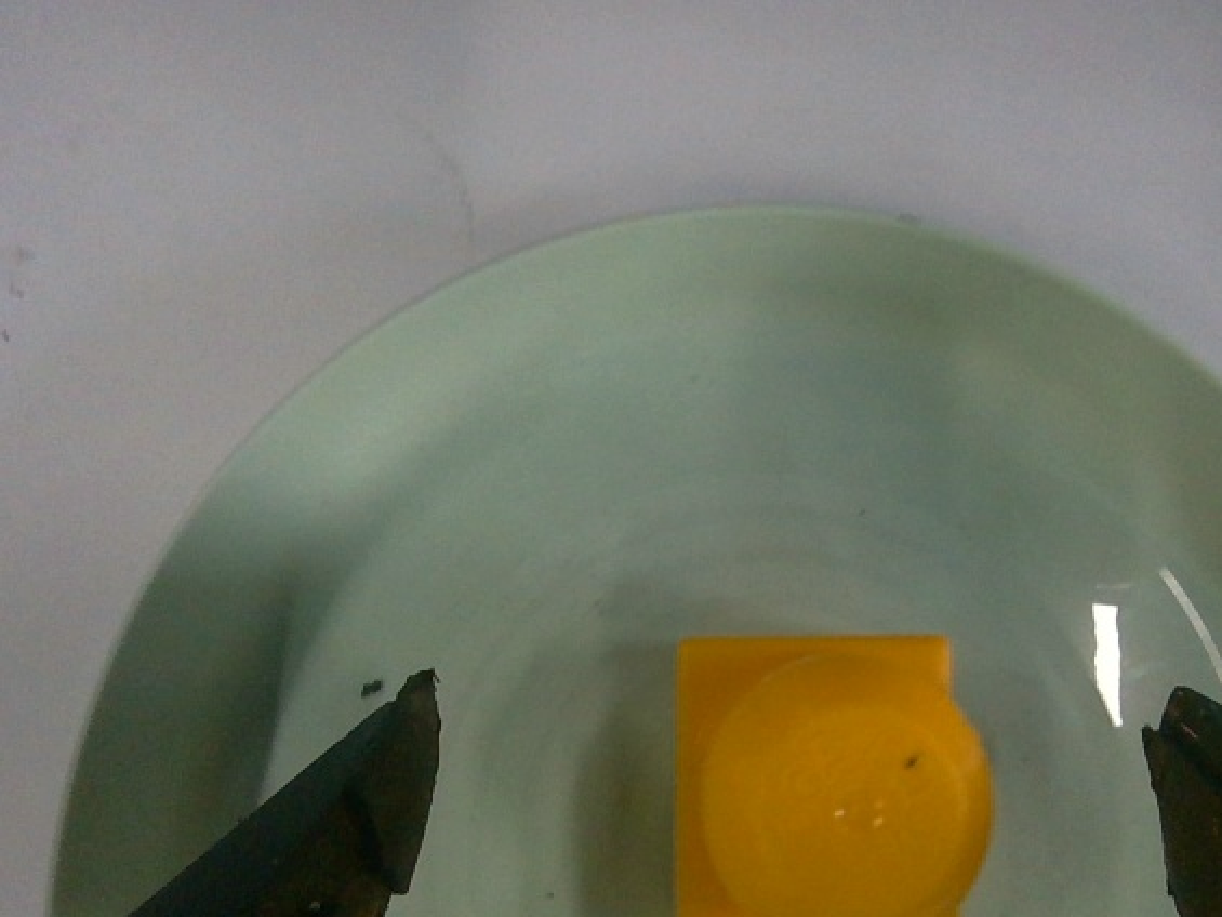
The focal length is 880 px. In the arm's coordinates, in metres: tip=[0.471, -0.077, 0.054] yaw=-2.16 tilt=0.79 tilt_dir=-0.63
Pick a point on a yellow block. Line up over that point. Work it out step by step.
Yellow block: pixel (833, 822)
Going straight down, the gripper lands at: (787, 737)
Error right in the image: about 0.001 m
Error up in the image: about -0.007 m
Image right, in the arm's axes = (cos(yaw), sin(yaw)) = (cos(-2.16), sin(-2.16)) = (-0.556, -0.831)
Image up, in the arm's axes = (-sin(yaw), cos(yaw)) = (0.831, -0.556)
Move = error right * image right + error up * image up = 0.001 * (-0.556, -0.831) + (-0.007) * (0.831, -0.556) = (-0.006, 0.003) m
Goal = tip + move = (0.471, -0.077) + (-0.006, 0.003) = (0.465, -0.074) m
Length of the move = sqrt((-0.006)^2 + 0.003^2) = 0.007 m
Lined up before moving (within 0.02 m)? 0.007 < 0.02, so yes
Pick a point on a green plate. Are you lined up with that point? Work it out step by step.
Green plate: pixel (652, 368)
Going straight down, the gripper lands at: (787, 737)
Error right in the image: about -0.015 m
Error up in the image: about 0.056 m
Image right, in the arm's axes = (cos(yaw), sin(yaw)) = (cos(-2.16), sin(-2.16)) = (-0.556, -0.831)
Image up, in the arm's axes = (-sin(yaw), cos(yaw)) = (0.831, -0.556)
Move = error right * image right + error up * image up = -0.015 * (-0.556, -0.831) + 0.056 * (0.831, -0.556) = (0.055, -0.019) m
Goal = tip + move = (0.471, -0.077) + (0.055, -0.019) = (0.526, -0.096) m
Length of the move = sqrt(0.055^2 + (-0.019)^2) = 0.058 m
Lined up (within 0.02 m)? 0.058 >= 0.02, so no
